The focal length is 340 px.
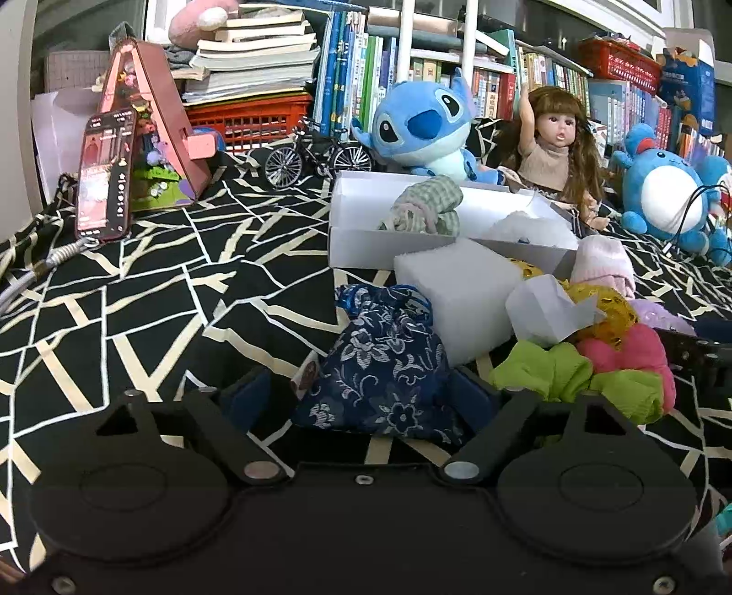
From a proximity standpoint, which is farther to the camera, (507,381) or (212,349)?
(212,349)

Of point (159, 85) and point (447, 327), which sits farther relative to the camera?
point (159, 85)

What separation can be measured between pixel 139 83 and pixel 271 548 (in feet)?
1.551

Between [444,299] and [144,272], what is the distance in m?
0.243

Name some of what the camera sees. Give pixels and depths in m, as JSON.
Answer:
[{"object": "floral pouch", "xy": [384, 366], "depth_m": 0.142}, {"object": "cloth", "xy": [151, 293], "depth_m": 0.224}]

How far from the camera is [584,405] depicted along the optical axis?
3.05 inches

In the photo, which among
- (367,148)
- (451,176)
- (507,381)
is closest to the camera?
(507,381)

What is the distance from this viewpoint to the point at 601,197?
0.459 m

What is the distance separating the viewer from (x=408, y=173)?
0.492 meters

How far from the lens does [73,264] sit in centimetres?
25.0

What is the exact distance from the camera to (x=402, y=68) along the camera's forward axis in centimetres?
47.0

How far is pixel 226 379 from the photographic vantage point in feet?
0.531

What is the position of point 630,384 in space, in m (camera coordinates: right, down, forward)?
(0.101, 0.036, 0.096)

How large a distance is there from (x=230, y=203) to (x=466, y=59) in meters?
0.442

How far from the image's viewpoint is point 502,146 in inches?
21.01

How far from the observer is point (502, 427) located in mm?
73

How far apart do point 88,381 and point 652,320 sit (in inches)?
14.42

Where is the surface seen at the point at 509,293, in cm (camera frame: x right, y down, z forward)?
(7.8, 0.2, 17.1)
